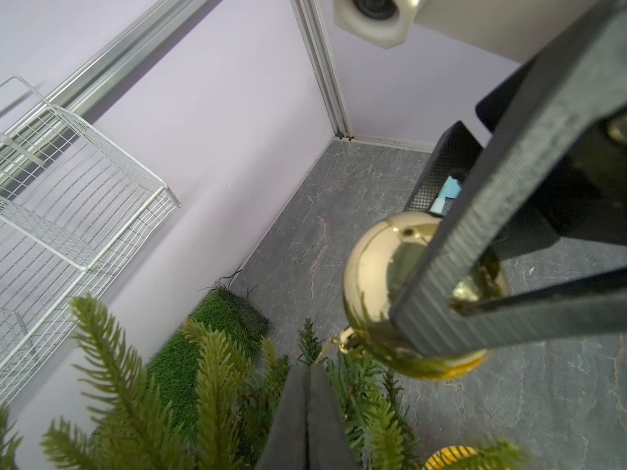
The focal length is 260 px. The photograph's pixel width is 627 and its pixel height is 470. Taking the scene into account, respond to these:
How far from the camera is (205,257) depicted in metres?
0.53

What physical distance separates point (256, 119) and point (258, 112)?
0.045ft

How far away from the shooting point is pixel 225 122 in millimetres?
484

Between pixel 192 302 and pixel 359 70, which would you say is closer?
pixel 192 302

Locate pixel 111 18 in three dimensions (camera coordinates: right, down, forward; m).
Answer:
(-0.254, -0.254, 0.315)

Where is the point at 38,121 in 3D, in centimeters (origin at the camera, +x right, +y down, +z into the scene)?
(-31.0, -11.9, 28.0)

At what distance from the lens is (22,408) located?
36.8 centimetres

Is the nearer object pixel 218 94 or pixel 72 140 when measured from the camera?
pixel 72 140

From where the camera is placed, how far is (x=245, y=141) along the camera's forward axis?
0.53 meters

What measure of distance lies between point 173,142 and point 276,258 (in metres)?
0.28

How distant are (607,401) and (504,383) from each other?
0.299 ft

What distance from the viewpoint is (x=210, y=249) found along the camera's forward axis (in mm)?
535

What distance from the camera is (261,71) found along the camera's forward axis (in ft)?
1.68

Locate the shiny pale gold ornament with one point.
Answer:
[374, 277]

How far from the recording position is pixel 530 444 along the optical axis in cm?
30.7

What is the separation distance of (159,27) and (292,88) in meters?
0.29

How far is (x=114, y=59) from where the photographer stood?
1.044 ft

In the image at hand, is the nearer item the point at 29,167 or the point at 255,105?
the point at 29,167
